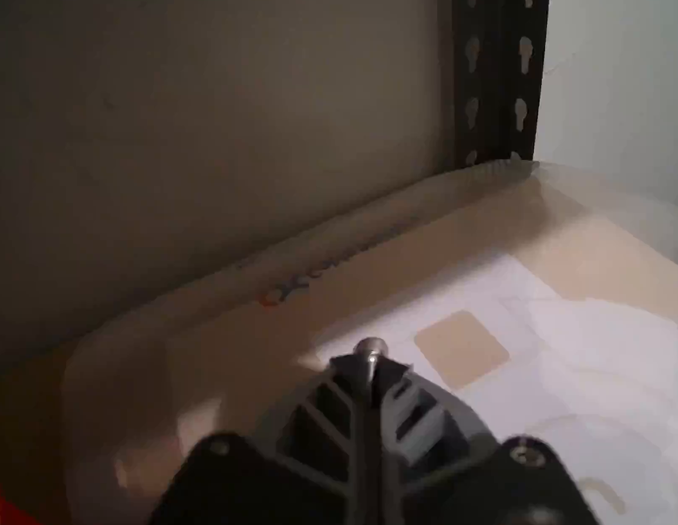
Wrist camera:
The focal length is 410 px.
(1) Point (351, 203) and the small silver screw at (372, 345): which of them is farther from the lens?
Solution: Point (351, 203)
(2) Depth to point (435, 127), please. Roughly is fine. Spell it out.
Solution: Twenty-six centimetres
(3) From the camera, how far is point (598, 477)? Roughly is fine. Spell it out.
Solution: Nine centimetres
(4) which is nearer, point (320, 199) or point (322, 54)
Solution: Point (322, 54)
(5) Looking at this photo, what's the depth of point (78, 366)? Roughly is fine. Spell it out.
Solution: Sixteen centimetres
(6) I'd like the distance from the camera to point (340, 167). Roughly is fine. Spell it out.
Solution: Twenty-five centimetres
